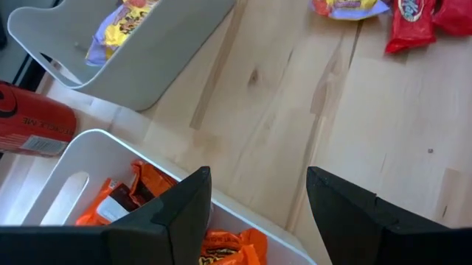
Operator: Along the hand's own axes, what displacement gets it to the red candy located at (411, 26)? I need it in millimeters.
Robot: It needs 136 mm to the right, 74 mm up and 122 mm forward.
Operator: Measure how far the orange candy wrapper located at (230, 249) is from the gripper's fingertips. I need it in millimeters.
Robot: The gap is 100 mm.
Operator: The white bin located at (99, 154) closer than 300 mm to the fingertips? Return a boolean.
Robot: True
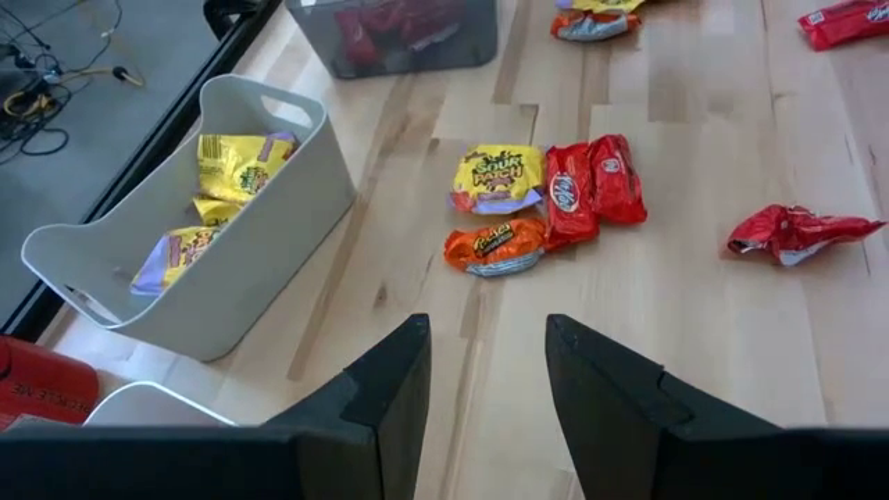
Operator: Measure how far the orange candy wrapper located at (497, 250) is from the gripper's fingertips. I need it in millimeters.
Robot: The gap is 192 mm.
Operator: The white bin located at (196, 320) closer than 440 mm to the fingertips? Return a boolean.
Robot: True
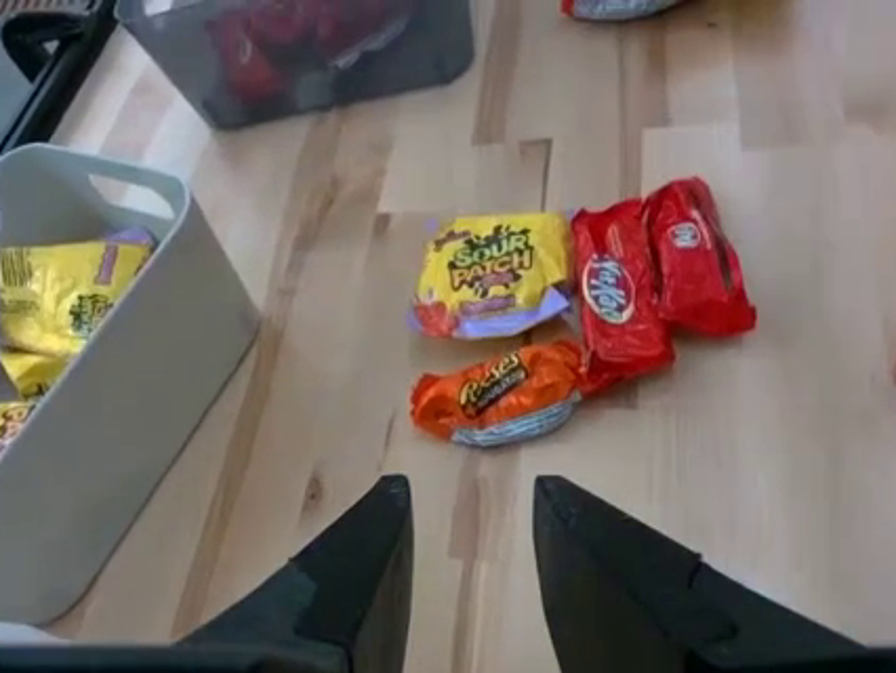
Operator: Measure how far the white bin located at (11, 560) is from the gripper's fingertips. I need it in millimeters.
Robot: The gap is 217 mm.
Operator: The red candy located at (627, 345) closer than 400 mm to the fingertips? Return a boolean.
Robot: True
